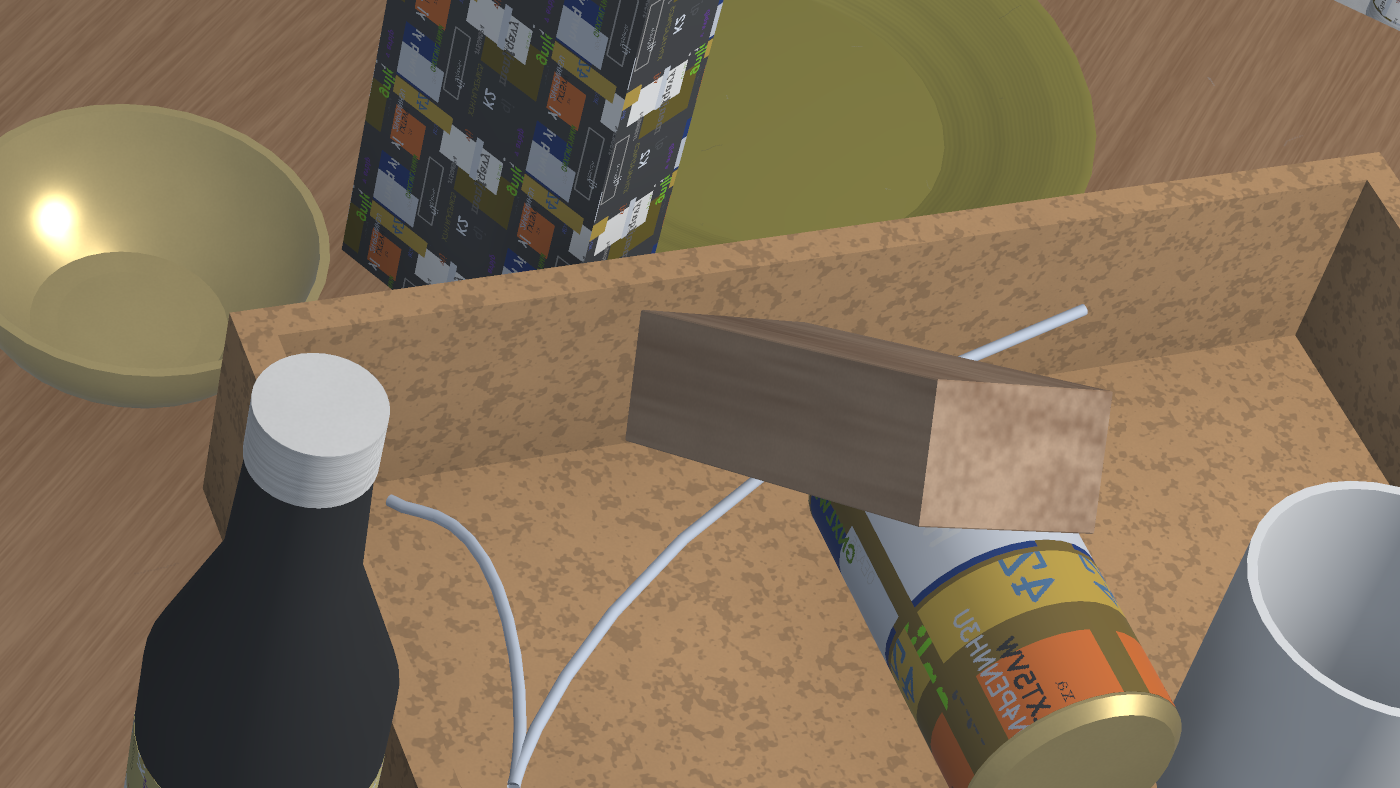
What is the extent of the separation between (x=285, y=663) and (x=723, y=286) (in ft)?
0.93

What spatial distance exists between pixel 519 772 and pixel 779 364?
0.13 metres

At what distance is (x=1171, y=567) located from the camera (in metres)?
1.12

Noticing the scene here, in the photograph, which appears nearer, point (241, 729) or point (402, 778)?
point (241, 729)

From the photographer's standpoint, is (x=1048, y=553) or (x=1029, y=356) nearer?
(x=1048, y=553)

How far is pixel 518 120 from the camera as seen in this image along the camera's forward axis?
105.4 centimetres

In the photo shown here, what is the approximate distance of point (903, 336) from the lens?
111.9 centimetres

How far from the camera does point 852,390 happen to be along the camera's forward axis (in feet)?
3.07

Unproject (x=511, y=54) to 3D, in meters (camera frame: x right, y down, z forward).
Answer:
(-0.054, -0.097, 1.041)

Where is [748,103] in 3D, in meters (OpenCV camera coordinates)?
(0.016, -0.097, 1.221)

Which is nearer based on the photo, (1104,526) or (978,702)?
(978,702)

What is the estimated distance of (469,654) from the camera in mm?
1040

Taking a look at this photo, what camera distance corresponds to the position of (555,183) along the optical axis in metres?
1.06

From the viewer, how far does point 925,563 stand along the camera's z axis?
40.19 inches

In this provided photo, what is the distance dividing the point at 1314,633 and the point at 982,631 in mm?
127

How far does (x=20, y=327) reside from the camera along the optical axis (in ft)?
3.56

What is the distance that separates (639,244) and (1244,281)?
0.678 feet
